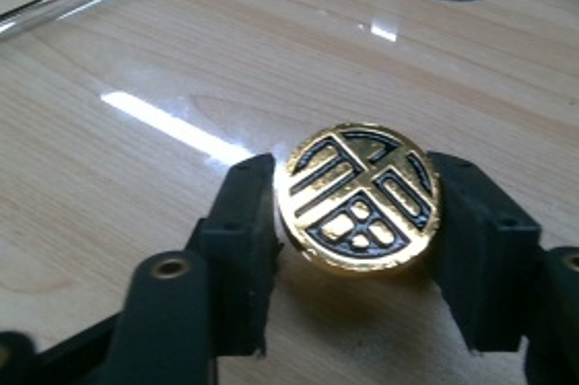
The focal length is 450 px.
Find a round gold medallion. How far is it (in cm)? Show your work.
Position in the image: (357, 192)
Opposite edges: (279, 198), (437, 198)
Apparent span = 437 - 279 = 158 px
Actual span ≈ 2.9 cm
Depth = focal length × actual span / apparent span = 450 × 2.9 / 158 = 8.3 cm
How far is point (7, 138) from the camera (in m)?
0.129
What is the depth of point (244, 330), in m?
0.072
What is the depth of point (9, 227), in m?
0.116
